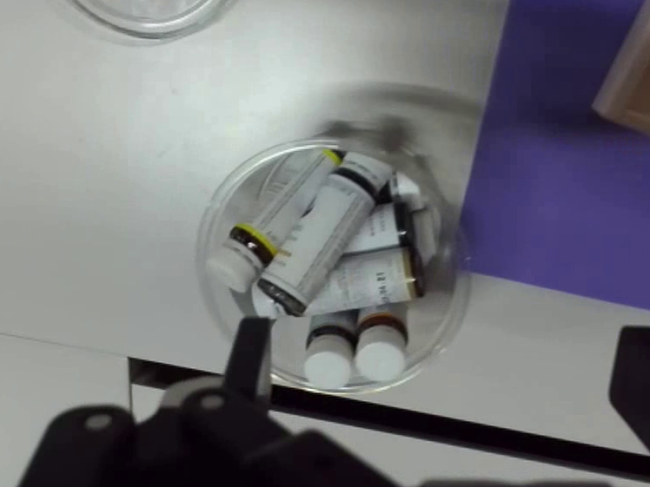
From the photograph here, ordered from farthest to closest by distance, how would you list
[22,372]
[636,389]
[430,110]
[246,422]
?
[22,372] → [430,110] → [636,389] → [246,422]

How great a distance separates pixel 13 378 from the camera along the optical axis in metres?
0.419

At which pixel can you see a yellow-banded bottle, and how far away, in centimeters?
(283, 207), 28.5 centimeters

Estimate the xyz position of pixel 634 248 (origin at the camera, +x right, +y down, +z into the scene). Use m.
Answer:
(0.155, 0.003, 0.319)

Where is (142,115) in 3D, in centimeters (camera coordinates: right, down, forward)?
(-9.6, -6.7, 33.8)

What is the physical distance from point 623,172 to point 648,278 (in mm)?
58

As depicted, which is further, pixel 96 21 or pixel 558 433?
pixel 558 433

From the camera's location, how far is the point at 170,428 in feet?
0.370

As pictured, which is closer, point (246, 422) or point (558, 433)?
point (246, 422)

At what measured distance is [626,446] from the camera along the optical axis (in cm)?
36.1

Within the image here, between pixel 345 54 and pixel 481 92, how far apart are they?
0.067 m

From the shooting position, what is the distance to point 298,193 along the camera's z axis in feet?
0.946

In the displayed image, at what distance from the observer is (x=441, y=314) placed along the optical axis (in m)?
0.349

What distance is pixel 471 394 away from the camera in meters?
0.365

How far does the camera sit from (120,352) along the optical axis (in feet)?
1.302

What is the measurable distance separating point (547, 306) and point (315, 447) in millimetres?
272

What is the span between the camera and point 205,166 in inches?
13.47
